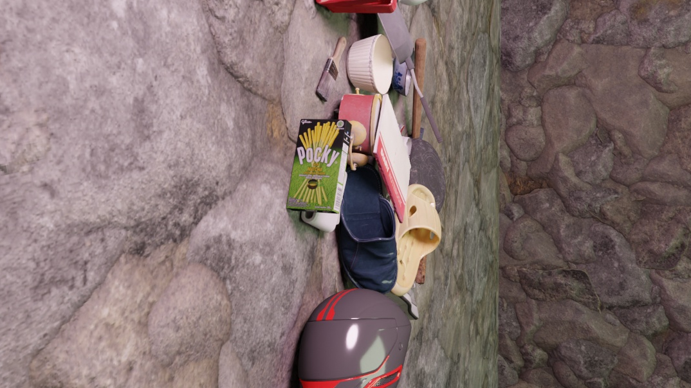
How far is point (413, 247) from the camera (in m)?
1.19
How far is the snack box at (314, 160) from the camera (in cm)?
93.8
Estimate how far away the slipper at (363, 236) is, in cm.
109.7
